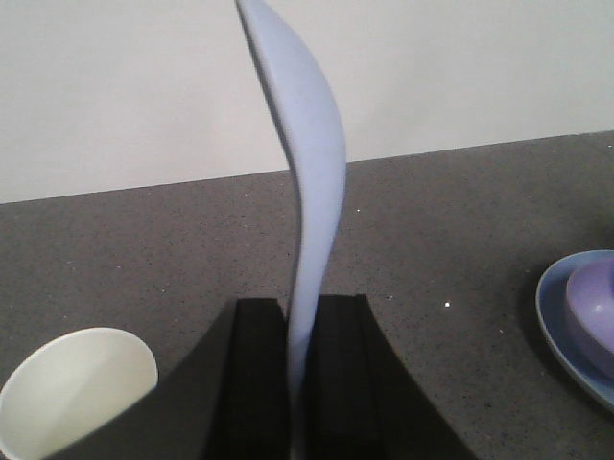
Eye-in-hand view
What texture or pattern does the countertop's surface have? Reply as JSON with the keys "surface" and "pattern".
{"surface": "countertop", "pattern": "fine speckles"}
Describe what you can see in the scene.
A long, curved, pale greyish-lavender object rises through the middle of the view, between dark, blurry gripper fingers. Behind it is a dark countertop against a pale wall, with a white rounded dish on the left. On the right, partly out of view, a purple bowl-like item sits in a blue dish.
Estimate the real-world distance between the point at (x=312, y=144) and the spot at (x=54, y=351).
About 11.2 inches
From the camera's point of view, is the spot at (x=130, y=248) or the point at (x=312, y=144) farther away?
The spot at (x=130, y=248)
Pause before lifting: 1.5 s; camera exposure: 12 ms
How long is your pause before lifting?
1.5 s
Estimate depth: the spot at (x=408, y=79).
About 25.7 inches
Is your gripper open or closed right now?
Closed around an object
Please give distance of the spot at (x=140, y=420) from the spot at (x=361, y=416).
About 1.3 inches
